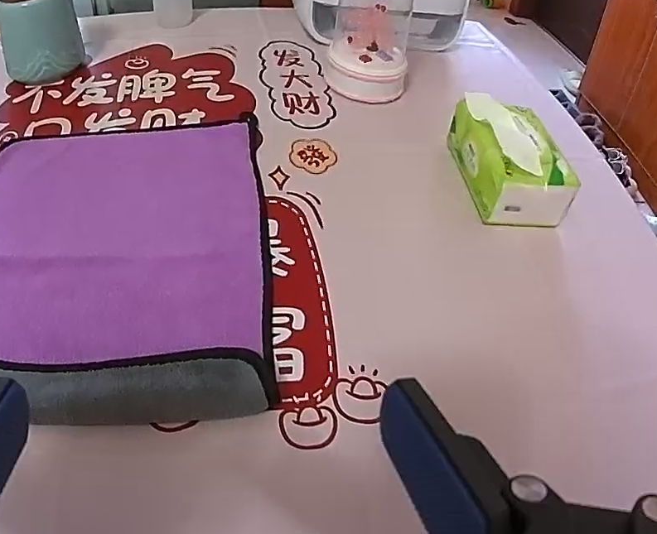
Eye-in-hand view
- Depth comparison between the surface at 102,146 and the surface at 434,30: which is farther? Reply in plain English.
- The surface at 434,30, I'd say.
- How do the surface at 590,478 and the surface at 30,60 compare, which is closer to the camera? Reply in plain English.
- I'd say the surface at 590,478.
- Estimate depth: the surface at 210,449. Report lengths in centimetres. Reply in plain English.
- Roughly 31.6 cm.
- which one is more distant the surface at 609,425 or the surface at 146,144
Reply in plain English.
- My answer is the surface at 146,144.
- The surface at 210,449 is how far from the surface at 102,146 (centimetres)? Reply in plain English.
- 34.2 cm or so.
